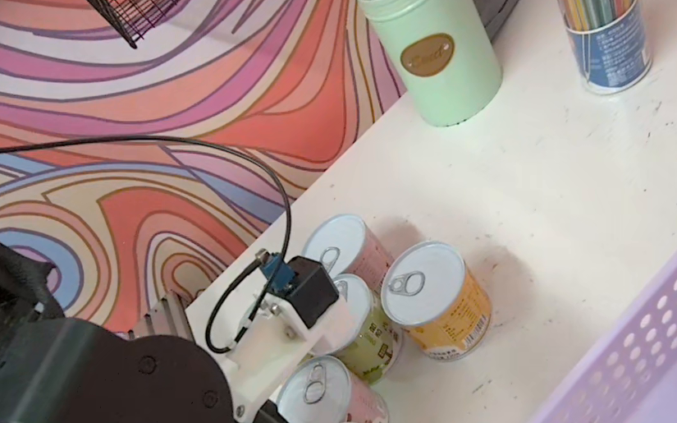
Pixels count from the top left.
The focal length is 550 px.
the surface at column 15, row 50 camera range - 622 millimeters.
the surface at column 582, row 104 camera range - 543 millimeters.
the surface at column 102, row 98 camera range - 666 millimeters.
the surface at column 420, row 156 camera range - 644 millimeters.
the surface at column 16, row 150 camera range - 650 millimeters.
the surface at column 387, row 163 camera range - 672 millimeters.
